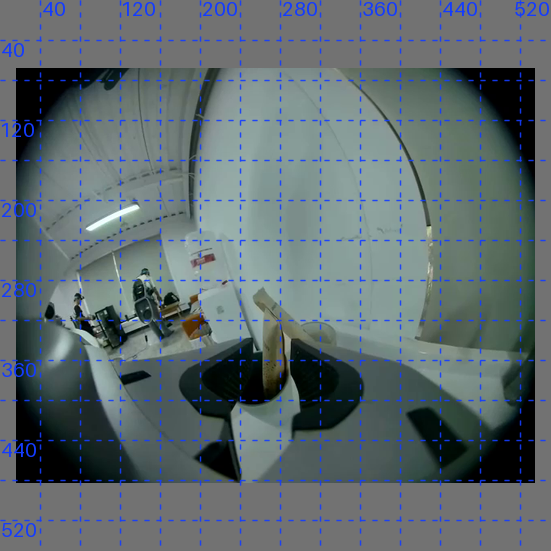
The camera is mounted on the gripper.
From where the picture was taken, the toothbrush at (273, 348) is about 4.4 inches away.
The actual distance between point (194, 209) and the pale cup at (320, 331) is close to 132.8 inches.
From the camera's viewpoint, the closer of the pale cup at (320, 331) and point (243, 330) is the pale cup at (320, 331).
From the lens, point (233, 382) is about 2.9 inches away.
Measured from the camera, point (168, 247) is 109.9 inches away.
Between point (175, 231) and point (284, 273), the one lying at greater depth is point (175, 231).
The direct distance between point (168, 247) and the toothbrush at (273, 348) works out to 162.5 inches.
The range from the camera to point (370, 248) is 7.0 inches.
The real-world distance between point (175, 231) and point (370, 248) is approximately 166.2 inches.
